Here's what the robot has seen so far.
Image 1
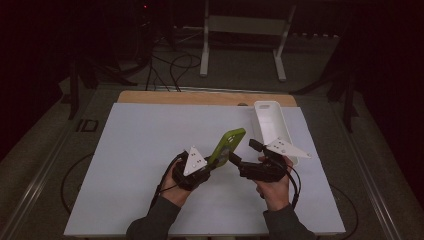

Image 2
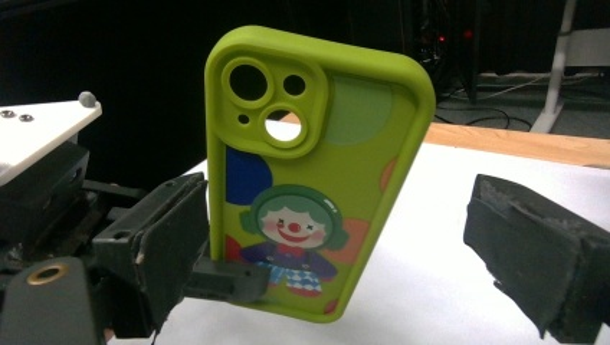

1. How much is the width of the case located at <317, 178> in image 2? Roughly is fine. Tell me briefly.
7cm, roughly.
